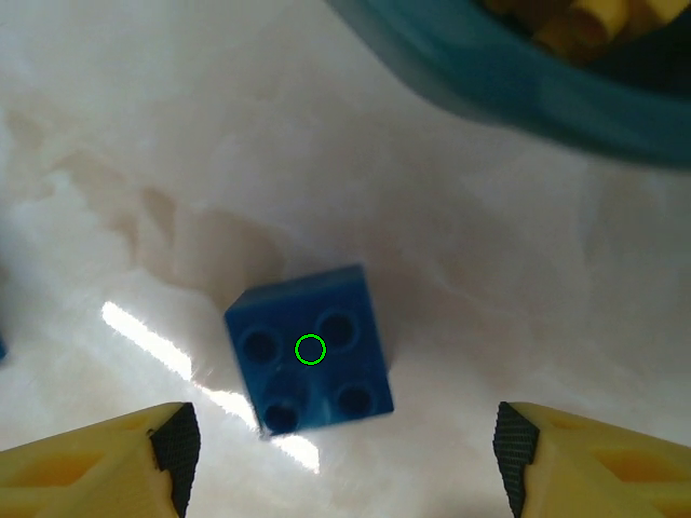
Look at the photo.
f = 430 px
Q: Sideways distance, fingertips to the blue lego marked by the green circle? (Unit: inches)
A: left by 0.3 in
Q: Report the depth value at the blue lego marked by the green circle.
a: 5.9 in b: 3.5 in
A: b: 3.5 in
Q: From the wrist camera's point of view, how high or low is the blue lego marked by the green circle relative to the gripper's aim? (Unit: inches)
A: up by 0.7 in
